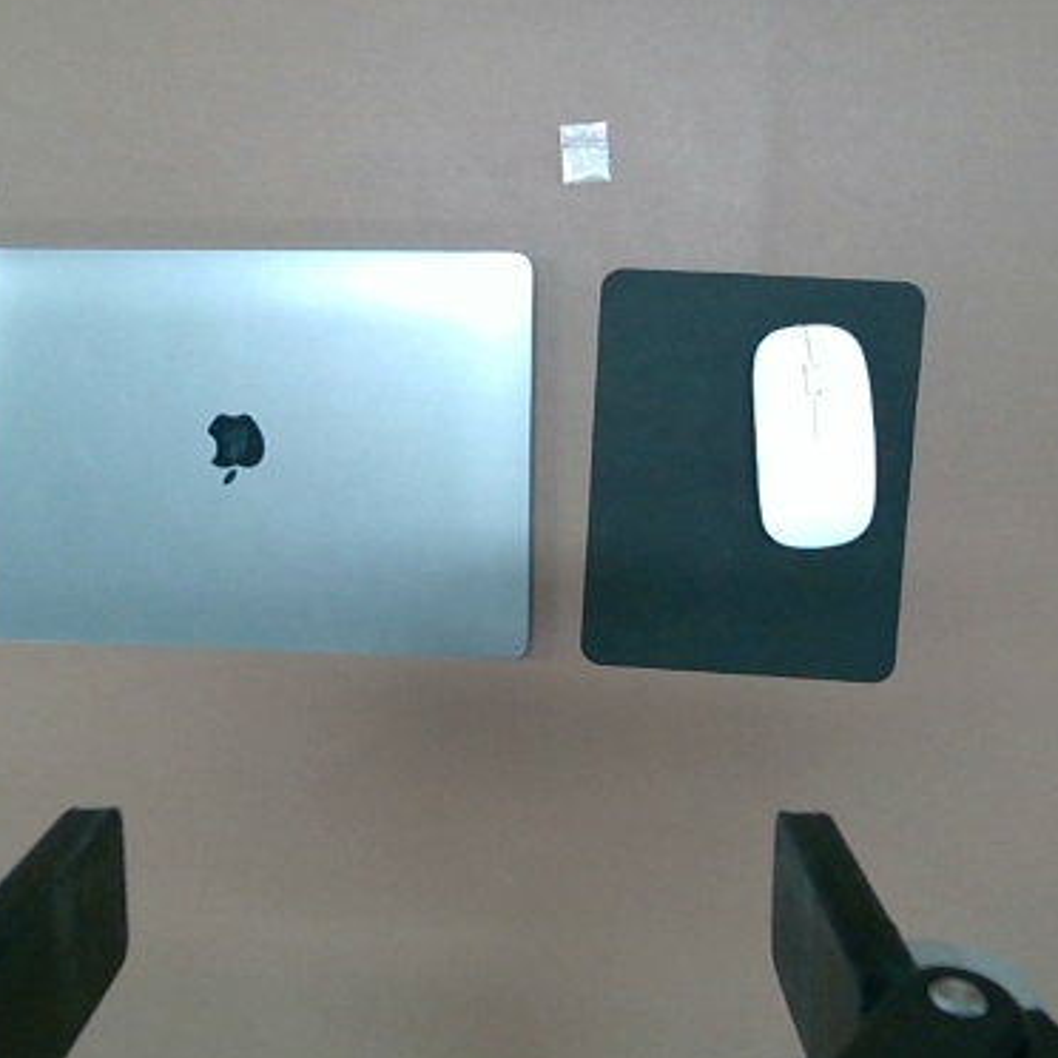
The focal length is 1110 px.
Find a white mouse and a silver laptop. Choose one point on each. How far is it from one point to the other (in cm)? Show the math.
White mouse: at (811, 382), depth ≈ 54.0 cm
Silver laptop: at (237, 450), depth ≈ 57.8 cm
Difference across the image ≈ 29.3 cm
Depth difference = 57.8 − 54.0 = 3.8 cm
Straight-line distance = √(difference across the image² + depth difference²) = √(29.3² + 3.8²) = 29.5 cm
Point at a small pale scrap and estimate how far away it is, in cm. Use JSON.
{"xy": [584, 140], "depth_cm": 55.7}
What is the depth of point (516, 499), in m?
0.569
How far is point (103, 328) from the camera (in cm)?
57.8
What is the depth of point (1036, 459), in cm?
55.7
